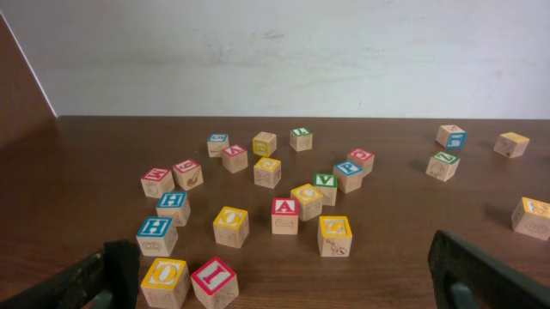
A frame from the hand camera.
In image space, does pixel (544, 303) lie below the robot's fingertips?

Yes.

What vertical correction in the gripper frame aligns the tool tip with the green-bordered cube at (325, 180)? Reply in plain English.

It's 11.9 centimeters down.

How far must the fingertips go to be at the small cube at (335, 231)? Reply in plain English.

The gap is 20.8 centimeters.

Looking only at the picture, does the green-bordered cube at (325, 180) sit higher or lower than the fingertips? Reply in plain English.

The green-bordered cube at (325, 180) is higher in the picture.

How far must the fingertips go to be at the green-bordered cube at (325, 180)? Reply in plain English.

The gap is 27.8 centimeters.

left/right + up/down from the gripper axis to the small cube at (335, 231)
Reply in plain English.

Shift 6.2 centimeters right and 12.6 centimeters down.

